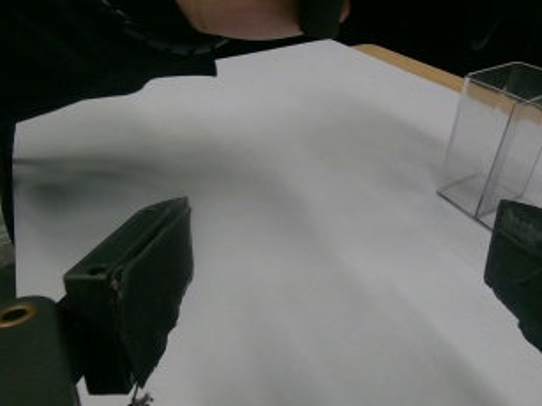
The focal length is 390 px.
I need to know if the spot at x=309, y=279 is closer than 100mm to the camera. no
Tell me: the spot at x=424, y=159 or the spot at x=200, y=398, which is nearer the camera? Pretty sure it's the spot at x=200, y=398.
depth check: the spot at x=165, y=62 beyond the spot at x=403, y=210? no
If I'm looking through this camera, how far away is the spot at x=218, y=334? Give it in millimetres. The camera is 223mm from the spot at x=218, y=334.
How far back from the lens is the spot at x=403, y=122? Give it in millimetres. Somewhere near 420mm.
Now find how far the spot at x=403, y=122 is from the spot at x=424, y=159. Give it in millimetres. 80mm
